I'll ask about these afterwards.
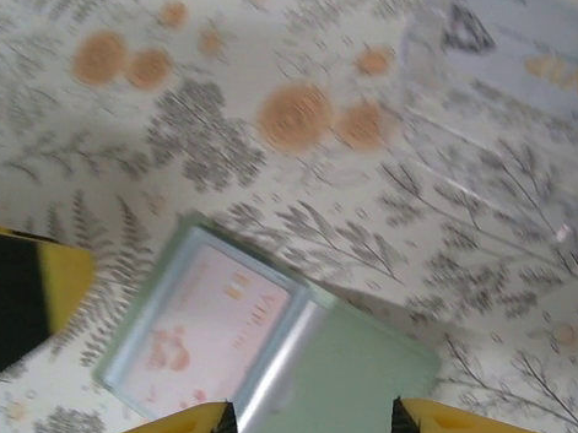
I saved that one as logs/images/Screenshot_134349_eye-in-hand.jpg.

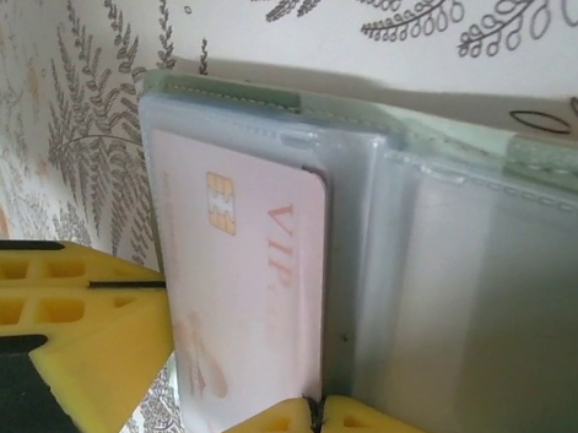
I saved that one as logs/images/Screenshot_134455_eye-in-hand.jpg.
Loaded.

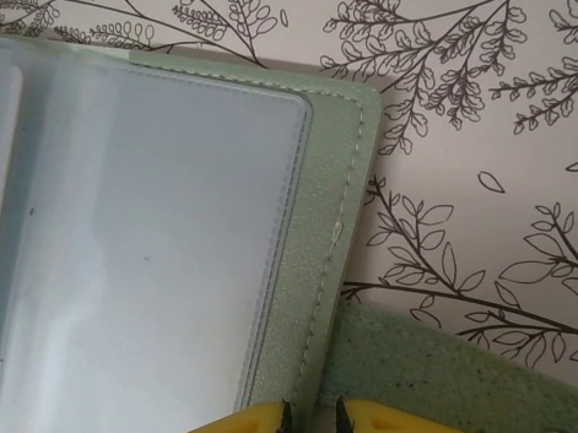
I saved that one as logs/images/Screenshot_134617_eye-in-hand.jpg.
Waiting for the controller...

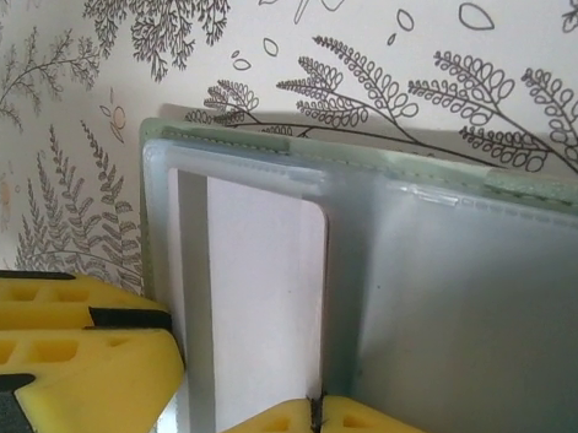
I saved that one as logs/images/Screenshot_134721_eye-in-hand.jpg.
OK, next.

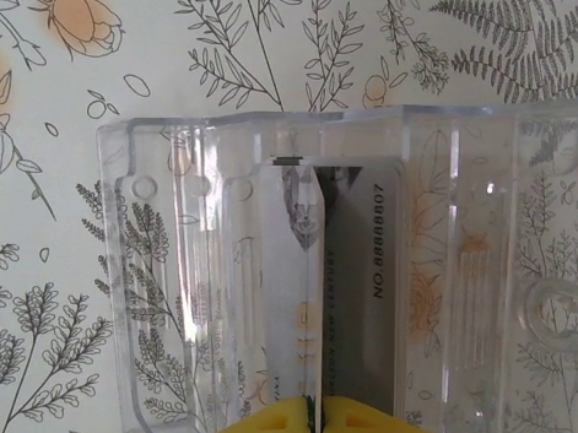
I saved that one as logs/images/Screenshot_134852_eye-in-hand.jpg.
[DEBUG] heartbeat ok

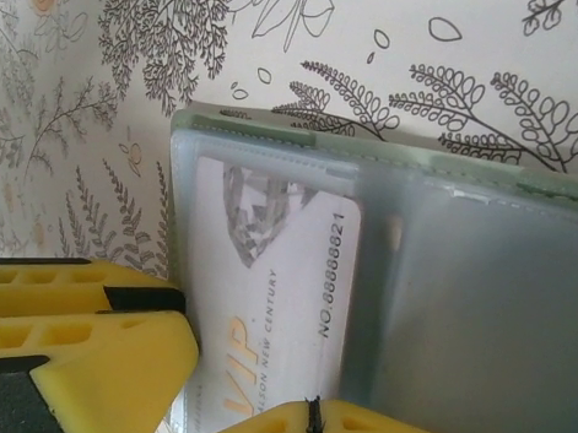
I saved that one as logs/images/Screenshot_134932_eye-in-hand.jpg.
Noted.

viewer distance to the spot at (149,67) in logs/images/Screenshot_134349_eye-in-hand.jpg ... 311mm
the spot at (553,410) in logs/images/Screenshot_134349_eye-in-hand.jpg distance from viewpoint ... 196mm
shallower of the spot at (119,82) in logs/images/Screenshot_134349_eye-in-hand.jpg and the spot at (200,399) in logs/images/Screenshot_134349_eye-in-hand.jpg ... the spot at (200,399) in logs/images/Screenshot_134349_eye-in-hand.jpg
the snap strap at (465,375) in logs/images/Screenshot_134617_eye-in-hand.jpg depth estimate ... 87mm
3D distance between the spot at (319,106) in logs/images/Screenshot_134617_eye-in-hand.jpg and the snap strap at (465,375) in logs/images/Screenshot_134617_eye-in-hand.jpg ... 59mm
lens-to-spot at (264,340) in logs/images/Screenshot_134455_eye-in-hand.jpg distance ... 95mm
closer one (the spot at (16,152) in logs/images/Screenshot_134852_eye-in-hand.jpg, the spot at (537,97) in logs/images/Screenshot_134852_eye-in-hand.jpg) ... the spot at (16,152) in logs/images/Screenshot_134852_eye-in-hand.jpg
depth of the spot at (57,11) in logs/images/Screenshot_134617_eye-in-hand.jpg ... 123mm
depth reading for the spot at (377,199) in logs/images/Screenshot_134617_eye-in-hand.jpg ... 95mm
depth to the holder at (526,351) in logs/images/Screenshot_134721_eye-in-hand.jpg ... 71mm
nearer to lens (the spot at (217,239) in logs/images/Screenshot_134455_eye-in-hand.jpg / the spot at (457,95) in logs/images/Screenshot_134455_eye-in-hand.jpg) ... the spot at (457,95) in logs/images/Screenshot_134455_eye-in-hand.jpg
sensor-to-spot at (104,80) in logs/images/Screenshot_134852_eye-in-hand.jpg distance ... 144mm
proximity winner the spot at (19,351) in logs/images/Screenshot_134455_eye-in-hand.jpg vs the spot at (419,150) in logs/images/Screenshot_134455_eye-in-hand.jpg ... the spot at (419,150) in logs/images/Screenshot_134455_eye-in-hand.jpg
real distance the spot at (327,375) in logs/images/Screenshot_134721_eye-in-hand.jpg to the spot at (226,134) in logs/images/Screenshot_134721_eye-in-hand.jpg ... 63mm
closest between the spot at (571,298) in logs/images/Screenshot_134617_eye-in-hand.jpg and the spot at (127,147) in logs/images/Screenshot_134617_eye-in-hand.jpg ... the spot at (571,298) in logs/images/Screenshot_134617_eye-in-hand.jpg
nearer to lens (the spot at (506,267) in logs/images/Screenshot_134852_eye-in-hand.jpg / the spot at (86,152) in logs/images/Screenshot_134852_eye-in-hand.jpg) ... the spot at (86,152) in logs/images/Screenshot_134852_eye-in-hand.jpg
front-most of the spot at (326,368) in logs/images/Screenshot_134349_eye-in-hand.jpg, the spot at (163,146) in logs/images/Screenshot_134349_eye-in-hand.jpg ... the spot at (326,368) in logs/images/Screenshot_134349_eye-in-hand.jpg
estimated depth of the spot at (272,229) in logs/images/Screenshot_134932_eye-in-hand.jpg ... 105mm
